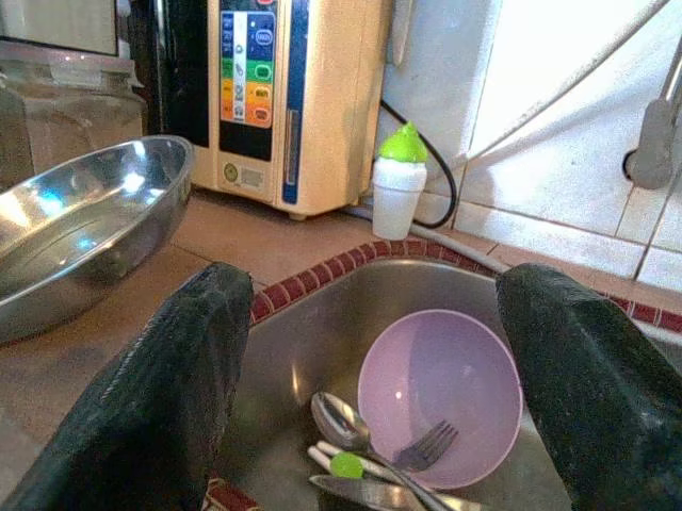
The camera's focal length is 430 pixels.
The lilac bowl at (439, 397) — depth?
Approximately 38.8 cm.

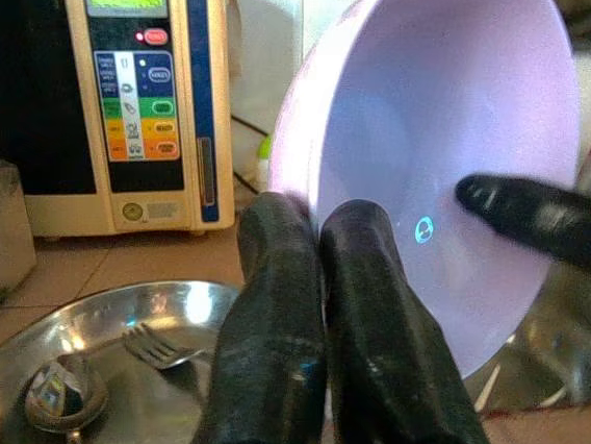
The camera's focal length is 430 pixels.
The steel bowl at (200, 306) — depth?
Approximately 31.0 cm.

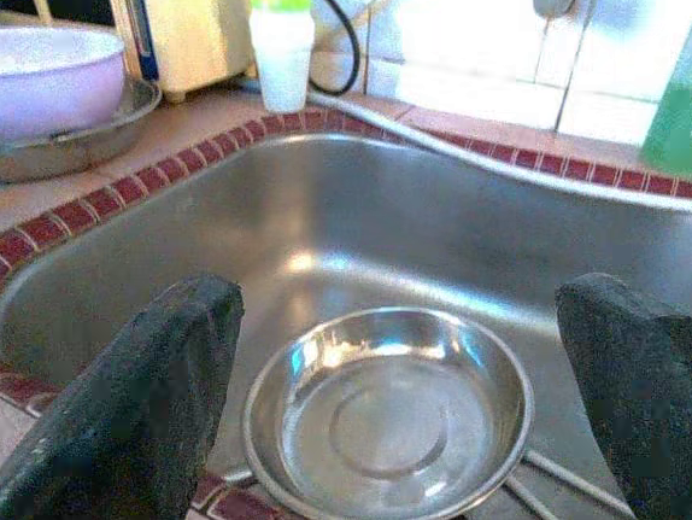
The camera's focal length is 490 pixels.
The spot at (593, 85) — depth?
Approximately 40.8 cm.

